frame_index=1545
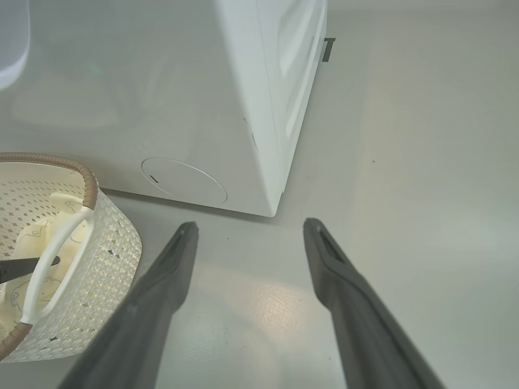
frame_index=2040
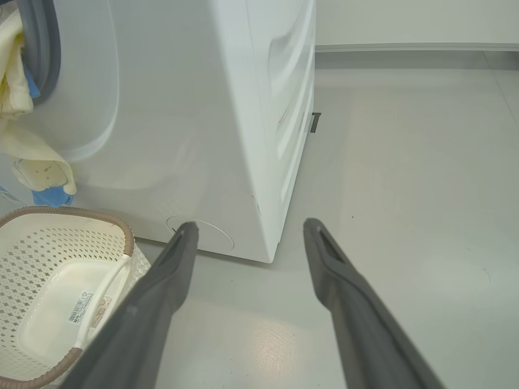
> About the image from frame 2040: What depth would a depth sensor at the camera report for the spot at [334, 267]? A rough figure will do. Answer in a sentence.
From the lens, the spot at [334, 267] is about 8cm away.
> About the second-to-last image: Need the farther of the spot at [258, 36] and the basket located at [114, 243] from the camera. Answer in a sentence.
Looking at the spot at [258, 36] and the basket located at [114, 243], the one further back is the basket located at [114, 243].
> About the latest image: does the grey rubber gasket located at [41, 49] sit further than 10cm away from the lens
Yes.
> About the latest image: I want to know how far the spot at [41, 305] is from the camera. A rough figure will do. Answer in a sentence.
The spot at [41, 305] has a depth from the camera of 45cm.
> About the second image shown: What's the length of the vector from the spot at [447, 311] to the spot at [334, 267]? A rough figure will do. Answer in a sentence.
The distance from the spot at [447, 311] to the spot at [334, 267] is 37cm.
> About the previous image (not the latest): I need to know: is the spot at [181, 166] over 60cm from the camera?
No.
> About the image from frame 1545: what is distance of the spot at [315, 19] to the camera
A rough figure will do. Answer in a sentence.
The spot at [315, 19] sits 38cm from the camera.
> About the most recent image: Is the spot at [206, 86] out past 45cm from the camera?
No.
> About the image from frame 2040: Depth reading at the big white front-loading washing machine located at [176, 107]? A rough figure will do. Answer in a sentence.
The distance between the camera and the big white front-loading washing machine located at [176, 107] comes out to 21cm.
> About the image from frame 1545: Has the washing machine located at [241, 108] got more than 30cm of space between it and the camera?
No.
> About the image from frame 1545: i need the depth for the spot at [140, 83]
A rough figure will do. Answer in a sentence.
The camera is separated from the spot at [140, 83] by 18cm.
